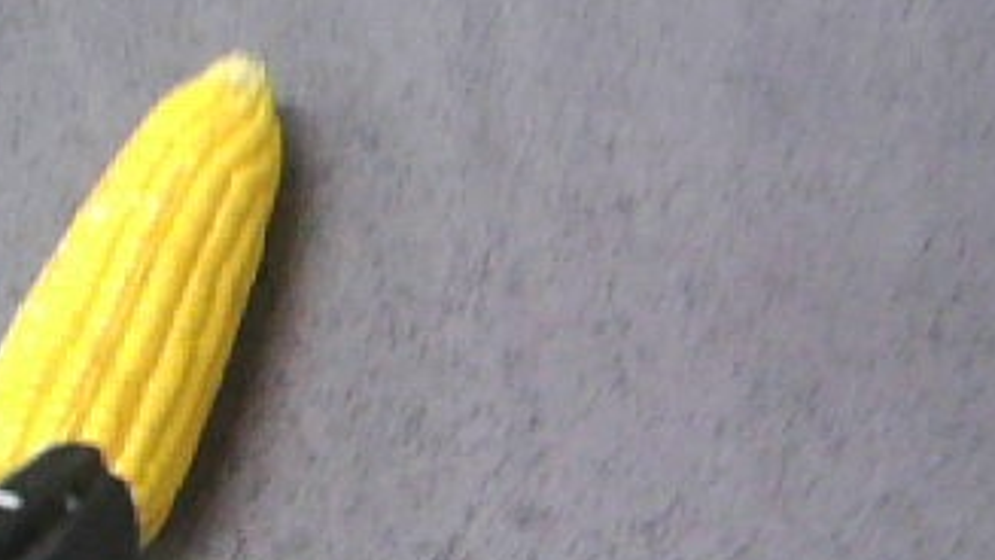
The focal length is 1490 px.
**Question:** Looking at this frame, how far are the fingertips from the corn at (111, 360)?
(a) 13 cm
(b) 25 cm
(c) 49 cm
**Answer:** b

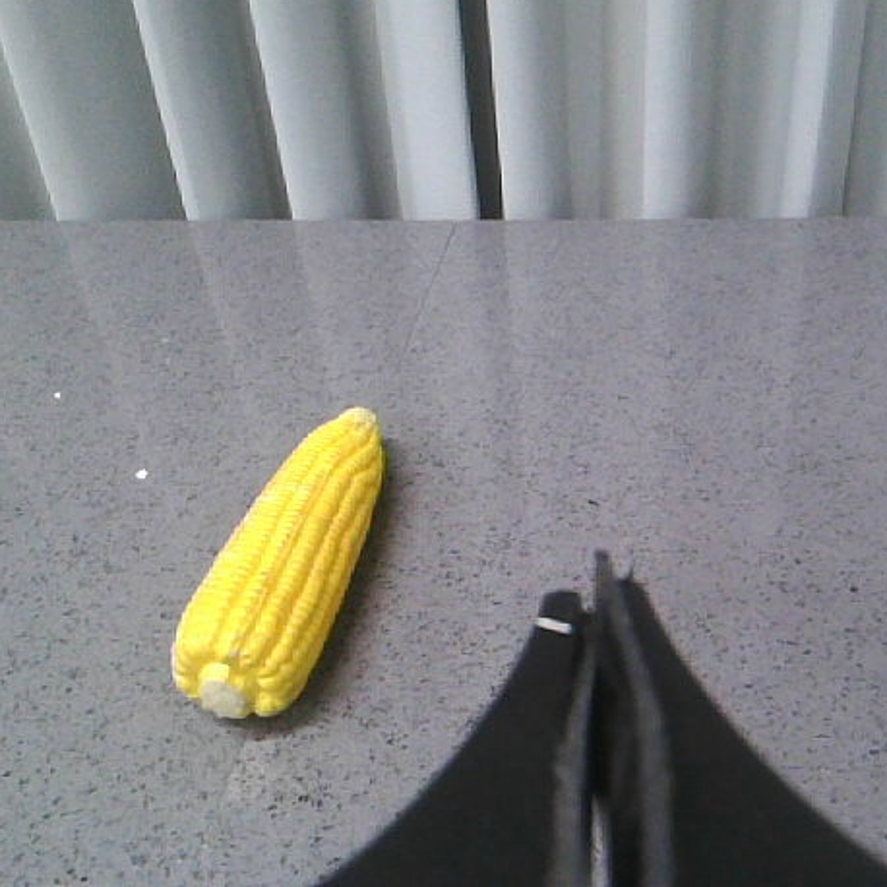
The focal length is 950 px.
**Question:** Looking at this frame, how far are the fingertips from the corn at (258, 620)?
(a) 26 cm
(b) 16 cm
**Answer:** a

